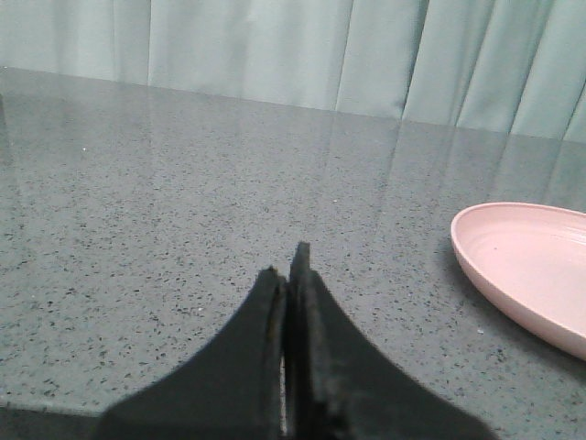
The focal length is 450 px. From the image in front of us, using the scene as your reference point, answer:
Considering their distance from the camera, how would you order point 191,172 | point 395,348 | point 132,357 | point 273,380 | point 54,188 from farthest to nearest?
point 191,172 → point 54,188 → point 395,348 → point 132,357 → point 273,380

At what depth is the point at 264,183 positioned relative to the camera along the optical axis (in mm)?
424

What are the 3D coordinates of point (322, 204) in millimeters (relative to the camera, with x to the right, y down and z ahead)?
(25, 5, 394)

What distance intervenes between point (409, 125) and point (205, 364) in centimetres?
71.5

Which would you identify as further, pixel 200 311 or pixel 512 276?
pixel 512 276

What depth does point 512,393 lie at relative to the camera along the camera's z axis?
0.215 metres

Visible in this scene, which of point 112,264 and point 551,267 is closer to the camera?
point 112,264

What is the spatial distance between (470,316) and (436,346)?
41 mm

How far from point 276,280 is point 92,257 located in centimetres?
20.4

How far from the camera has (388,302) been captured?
0.270 metres

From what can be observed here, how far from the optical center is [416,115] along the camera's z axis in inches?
30.31

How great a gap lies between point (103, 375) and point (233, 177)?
0.834 ft

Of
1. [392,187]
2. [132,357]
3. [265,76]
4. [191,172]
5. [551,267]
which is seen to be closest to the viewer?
[132,357]

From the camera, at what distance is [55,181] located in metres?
0.370

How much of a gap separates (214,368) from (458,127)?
770mm

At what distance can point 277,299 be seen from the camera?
0.107 m

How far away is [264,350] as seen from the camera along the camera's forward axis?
78 millimetres

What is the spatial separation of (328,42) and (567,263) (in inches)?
20.11

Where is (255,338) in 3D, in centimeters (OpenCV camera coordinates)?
(-0.7, 2.5, 8.1)

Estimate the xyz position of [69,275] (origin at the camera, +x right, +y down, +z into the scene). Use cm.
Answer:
(-12.8, 4.3, 25.7)

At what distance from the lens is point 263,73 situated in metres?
0.752

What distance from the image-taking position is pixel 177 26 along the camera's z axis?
72.1cm

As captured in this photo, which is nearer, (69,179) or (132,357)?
(132,357)
